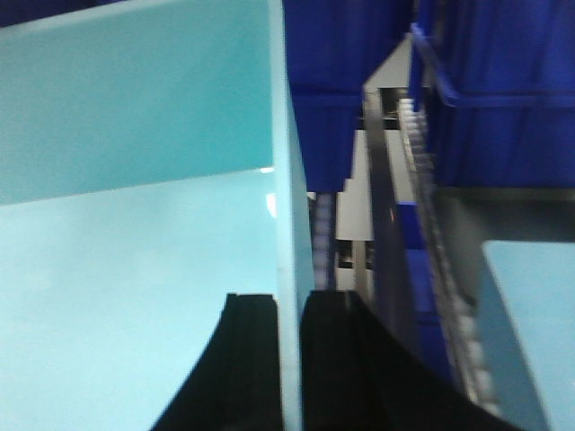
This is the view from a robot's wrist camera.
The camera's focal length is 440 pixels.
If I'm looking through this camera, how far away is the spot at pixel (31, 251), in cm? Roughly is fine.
24 cm
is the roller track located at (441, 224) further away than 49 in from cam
Nope
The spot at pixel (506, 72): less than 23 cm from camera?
Nope
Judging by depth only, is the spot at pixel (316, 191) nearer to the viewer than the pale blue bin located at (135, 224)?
Nope
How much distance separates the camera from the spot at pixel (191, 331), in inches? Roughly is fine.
9 in
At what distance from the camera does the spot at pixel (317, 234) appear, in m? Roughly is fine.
0.71 m
